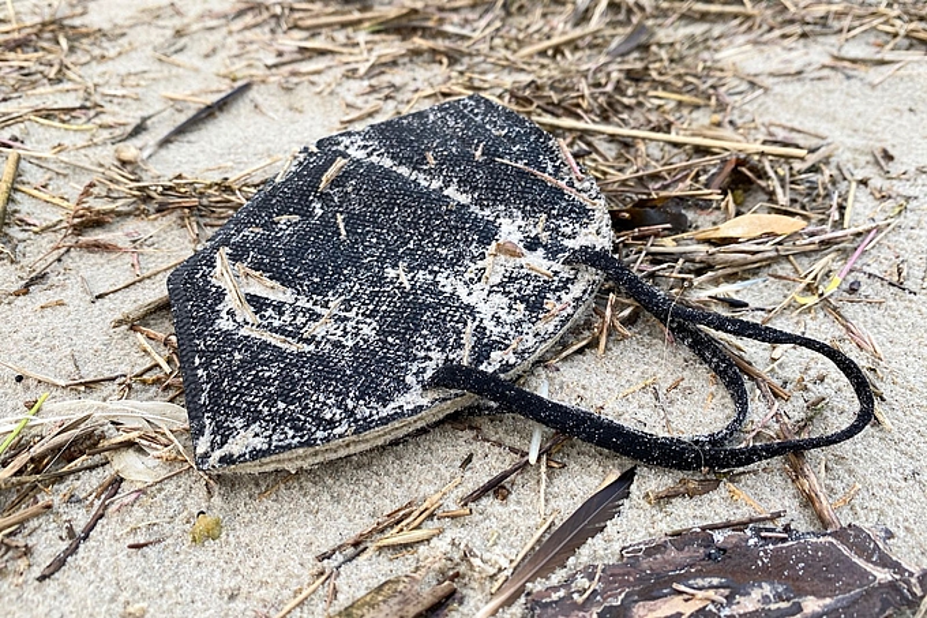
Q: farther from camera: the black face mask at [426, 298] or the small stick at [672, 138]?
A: small stick
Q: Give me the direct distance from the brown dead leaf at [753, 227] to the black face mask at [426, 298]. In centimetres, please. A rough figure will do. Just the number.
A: 11
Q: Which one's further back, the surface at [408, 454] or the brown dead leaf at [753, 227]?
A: brown dead leaf at [753, 227]
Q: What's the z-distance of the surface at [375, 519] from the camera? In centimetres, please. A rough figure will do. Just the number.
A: 25
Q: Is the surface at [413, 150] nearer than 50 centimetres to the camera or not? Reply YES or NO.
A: YES
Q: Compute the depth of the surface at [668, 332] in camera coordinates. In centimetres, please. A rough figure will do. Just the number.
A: 29
